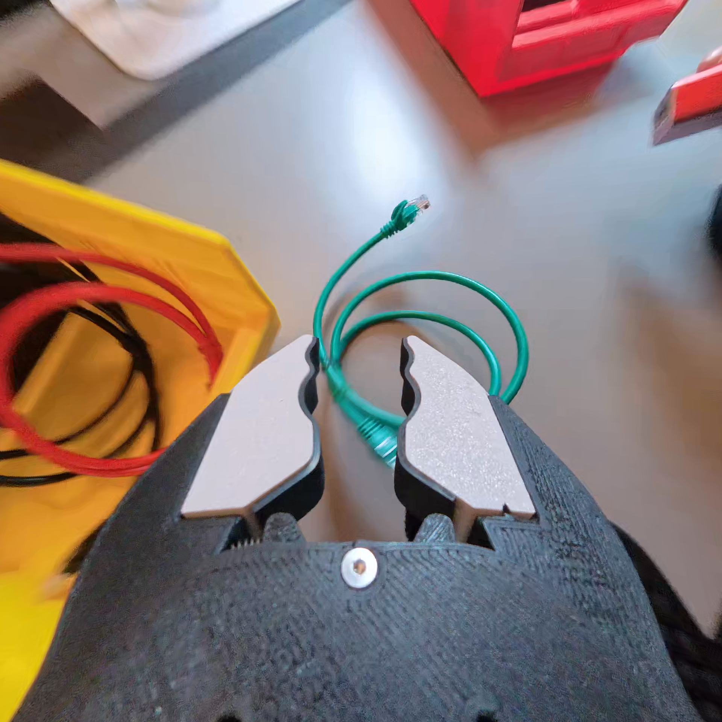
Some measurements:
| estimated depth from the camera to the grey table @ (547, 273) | 262 mm |
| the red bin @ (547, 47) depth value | 267 mm |
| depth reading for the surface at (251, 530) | 64 mm |
